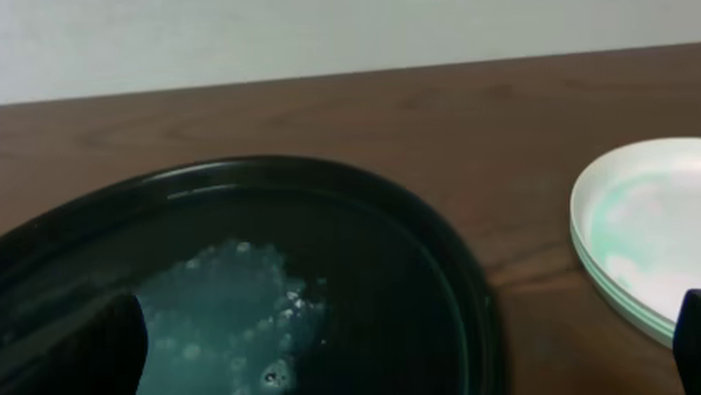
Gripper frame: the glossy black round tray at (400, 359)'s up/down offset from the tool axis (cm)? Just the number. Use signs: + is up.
-15.0
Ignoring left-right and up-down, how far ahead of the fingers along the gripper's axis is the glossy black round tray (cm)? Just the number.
13.7
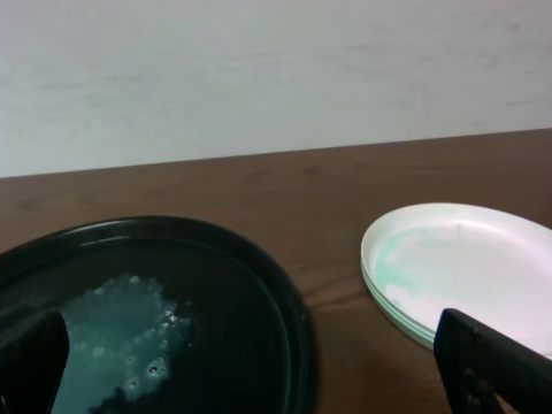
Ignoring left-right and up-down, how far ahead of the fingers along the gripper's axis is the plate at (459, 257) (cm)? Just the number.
22.4
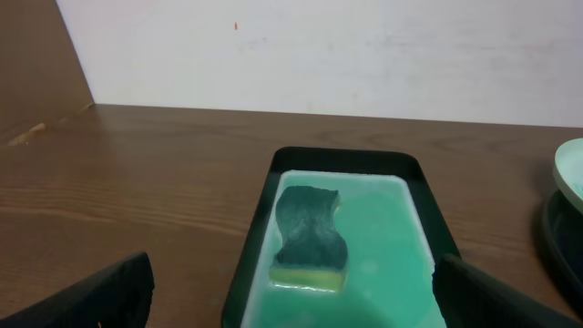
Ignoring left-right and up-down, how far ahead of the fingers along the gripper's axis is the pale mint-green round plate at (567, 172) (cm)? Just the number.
25.3
